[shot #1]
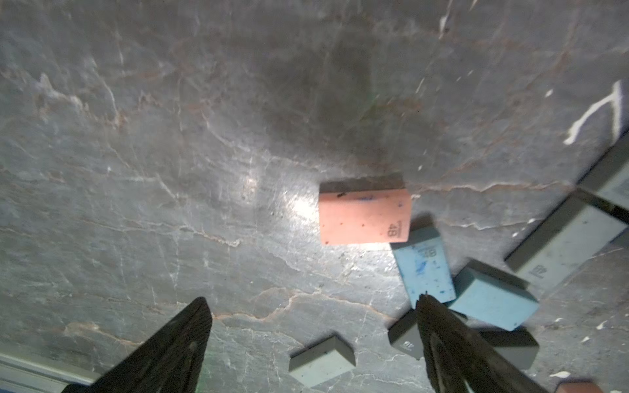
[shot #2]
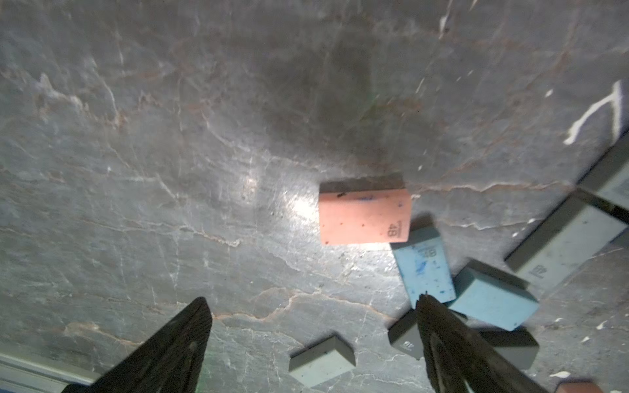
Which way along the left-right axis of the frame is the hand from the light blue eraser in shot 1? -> left
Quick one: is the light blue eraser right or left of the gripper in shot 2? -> right
